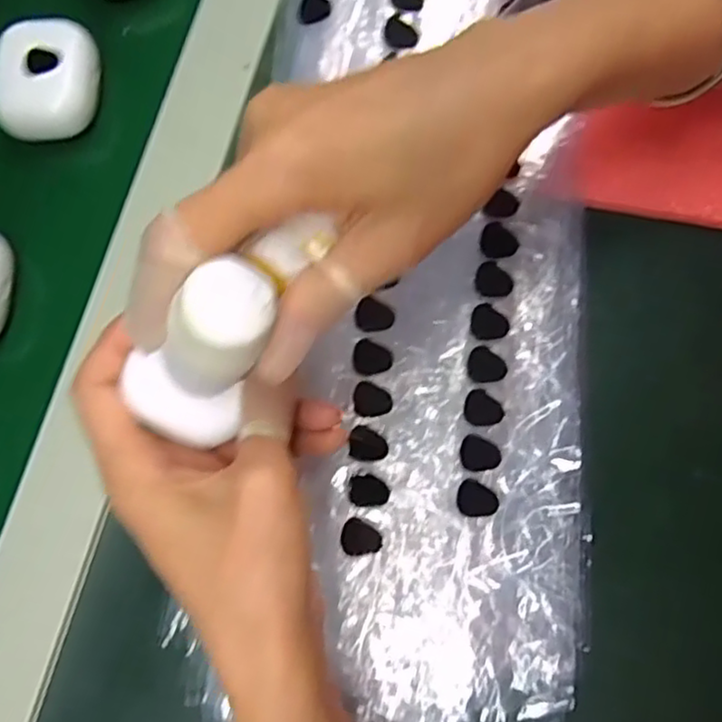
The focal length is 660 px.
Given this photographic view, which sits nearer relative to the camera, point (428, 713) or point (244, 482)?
point (244, 482)

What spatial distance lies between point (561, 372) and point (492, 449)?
1.88 inches

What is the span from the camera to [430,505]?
0.913 feet

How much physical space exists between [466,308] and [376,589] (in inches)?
4.93

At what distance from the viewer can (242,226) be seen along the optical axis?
0.175 meters

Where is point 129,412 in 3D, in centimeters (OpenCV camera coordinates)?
(-7.6, 1.7, 21.8)

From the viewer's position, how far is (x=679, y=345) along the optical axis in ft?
0.982

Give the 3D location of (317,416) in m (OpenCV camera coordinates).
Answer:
(-0.015, 0.020, 0.237)

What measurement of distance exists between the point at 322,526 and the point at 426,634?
0.197 feet

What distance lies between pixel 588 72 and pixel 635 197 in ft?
0.418

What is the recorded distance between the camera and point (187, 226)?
17.2 centimetres

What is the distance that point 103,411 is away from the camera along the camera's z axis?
21.5cm

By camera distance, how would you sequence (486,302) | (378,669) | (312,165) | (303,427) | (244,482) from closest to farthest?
(312,165) < (244,482) < (303,427) < (378,669) < (486,302)

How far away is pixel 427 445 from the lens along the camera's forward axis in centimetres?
28.2

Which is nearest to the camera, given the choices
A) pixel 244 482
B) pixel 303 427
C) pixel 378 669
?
pixel 244 482

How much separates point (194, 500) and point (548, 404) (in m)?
0.160

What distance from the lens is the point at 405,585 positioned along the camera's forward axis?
0.270 meters

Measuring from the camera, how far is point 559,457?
0.930 ft

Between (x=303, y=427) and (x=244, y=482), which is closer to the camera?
(x=244, y=482)

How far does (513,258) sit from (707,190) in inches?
3.84

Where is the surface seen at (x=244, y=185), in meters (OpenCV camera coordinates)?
(-0.030, -0.045, 0.170)

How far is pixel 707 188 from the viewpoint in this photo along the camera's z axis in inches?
11.93

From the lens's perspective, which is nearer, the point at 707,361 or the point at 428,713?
the point at 428,713
